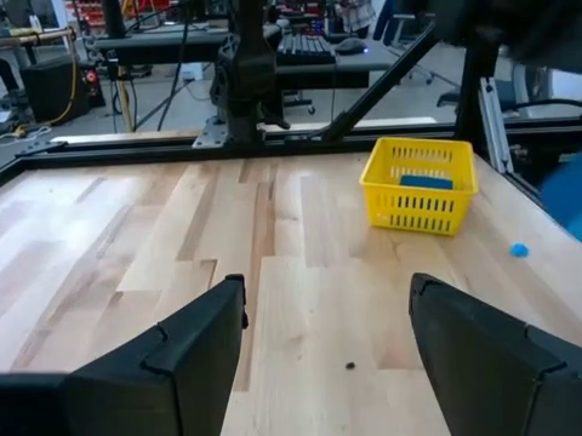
Q: Distance of pixel <520, 210> from the lens, in centimeters? Just the number.
A: 45
Q: I'm wondering how far pixel <520, 210> is from pixel <349, 206>. Use centimeters. Just the number.
A: 20
Q: In terms of distance from the camera, does pixel <399, 200> exceed pixel <157, 334>? True or false?
A: true
Q: Tell me the distance between the camera and pixel <349, 206>. Use centimeters. Just the number.
A: 47
Q: What's the distance to pixel <411, 357> from the camera position, in centimeters? Just the number.
A: 27
Q: If I'm looking through this camera, how far away is pixel <56, 250>, in centimeters? Just the number.
A: 42
Q: Not the pixel distance, the real one: how far is pixel <399, 200> from pixel <157, 334>, in centimeters? Just the number.
A: 36
Q: How far away from the viewer does pixel <507, 93> sit, in centimeters? Just the number.
A: 204
